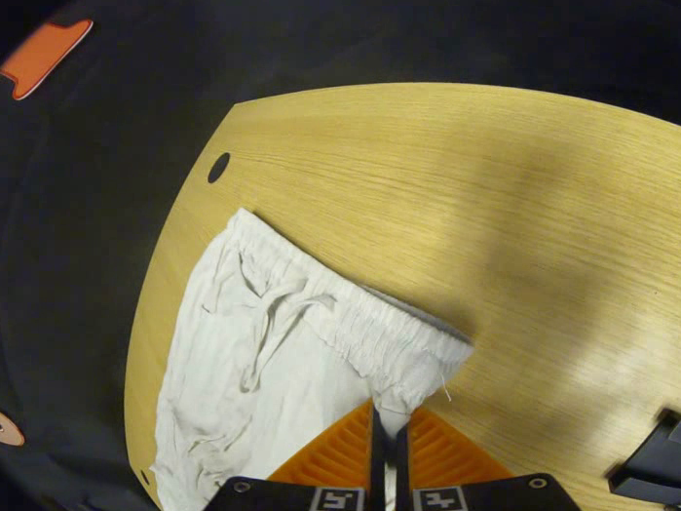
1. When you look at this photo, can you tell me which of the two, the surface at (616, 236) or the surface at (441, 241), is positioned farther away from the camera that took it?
surface at (441, 241)
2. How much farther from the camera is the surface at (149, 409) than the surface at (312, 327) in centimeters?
19
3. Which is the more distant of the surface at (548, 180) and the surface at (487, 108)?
surface at (487, 108)
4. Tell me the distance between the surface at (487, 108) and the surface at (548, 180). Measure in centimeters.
8
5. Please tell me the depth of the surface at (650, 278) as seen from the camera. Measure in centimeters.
9
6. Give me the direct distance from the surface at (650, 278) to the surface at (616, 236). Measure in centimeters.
3
